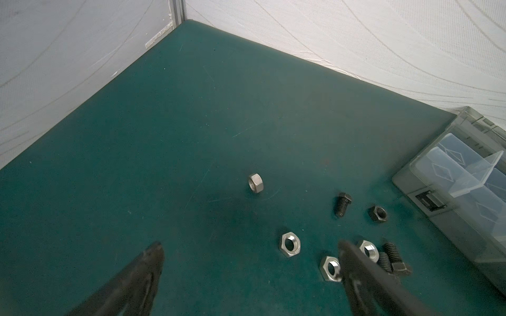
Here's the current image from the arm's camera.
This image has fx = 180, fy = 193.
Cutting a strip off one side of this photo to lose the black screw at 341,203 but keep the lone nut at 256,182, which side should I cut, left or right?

right

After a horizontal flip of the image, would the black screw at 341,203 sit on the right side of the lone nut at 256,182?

no

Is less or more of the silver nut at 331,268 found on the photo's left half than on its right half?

less

